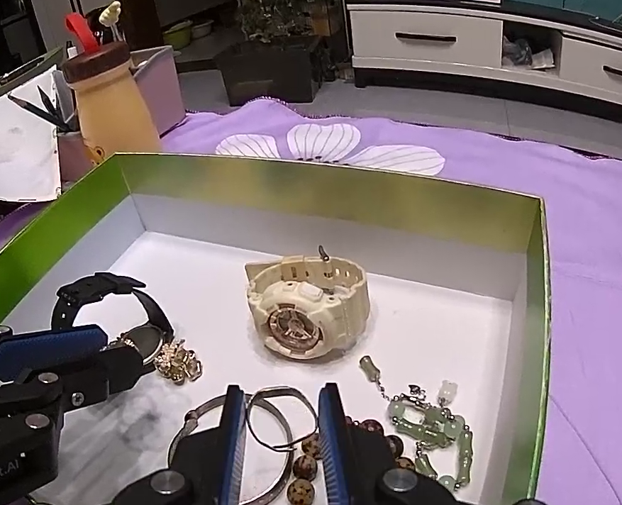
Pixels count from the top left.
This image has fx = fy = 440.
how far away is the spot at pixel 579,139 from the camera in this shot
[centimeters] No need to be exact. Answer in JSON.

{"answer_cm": 133}

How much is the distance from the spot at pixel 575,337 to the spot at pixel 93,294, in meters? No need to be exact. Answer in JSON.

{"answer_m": 0.26}

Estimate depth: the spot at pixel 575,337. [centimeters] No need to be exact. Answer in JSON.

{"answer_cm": 21}

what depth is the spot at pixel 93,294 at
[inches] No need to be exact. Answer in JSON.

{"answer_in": 7}

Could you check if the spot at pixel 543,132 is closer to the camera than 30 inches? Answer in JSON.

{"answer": false}

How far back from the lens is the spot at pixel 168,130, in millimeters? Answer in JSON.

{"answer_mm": 492}

